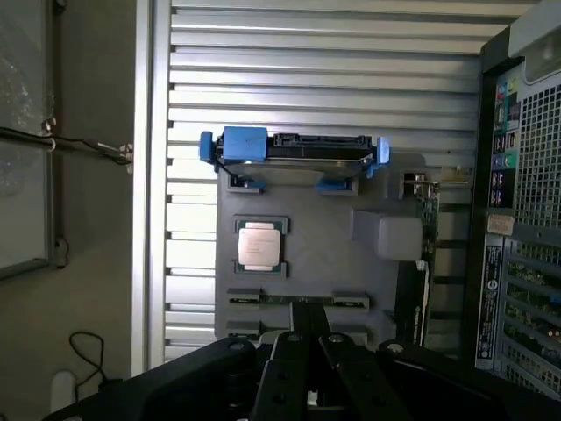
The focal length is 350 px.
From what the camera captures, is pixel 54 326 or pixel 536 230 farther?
pixel 54 326

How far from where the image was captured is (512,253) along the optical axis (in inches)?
13.19

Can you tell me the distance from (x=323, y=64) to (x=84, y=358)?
135.9 cm

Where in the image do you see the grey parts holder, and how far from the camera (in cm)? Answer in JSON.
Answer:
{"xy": [307, 219], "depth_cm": 36.3}

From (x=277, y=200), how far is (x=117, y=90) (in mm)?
1088

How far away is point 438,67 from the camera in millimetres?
360

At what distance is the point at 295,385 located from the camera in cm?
8.0

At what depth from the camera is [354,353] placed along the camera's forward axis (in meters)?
0.101

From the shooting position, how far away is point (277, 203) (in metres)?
0.363

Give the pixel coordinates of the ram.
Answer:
(298, 301)

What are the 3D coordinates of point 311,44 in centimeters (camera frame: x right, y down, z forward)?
(3.4, -18.1, 36.5)

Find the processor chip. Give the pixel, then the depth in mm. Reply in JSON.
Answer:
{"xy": [260, 246], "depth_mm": 351}

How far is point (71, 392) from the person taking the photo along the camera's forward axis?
4.116ft

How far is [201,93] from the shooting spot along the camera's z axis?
37.0cm

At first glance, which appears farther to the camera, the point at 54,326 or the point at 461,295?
the point at 54,326

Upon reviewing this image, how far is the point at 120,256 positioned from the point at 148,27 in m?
1.021

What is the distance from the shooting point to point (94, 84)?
3.933 ft

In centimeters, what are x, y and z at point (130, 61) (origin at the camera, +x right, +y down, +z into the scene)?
(-51.9, -53.0, 118.8)

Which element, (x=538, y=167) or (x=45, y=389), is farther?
(x=45, y=389)

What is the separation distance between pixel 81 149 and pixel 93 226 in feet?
2.245
